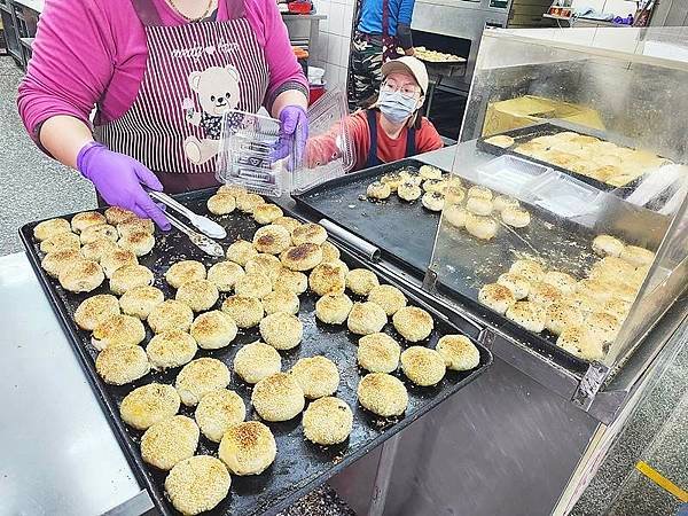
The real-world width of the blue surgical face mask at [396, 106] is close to 0.5 ft.
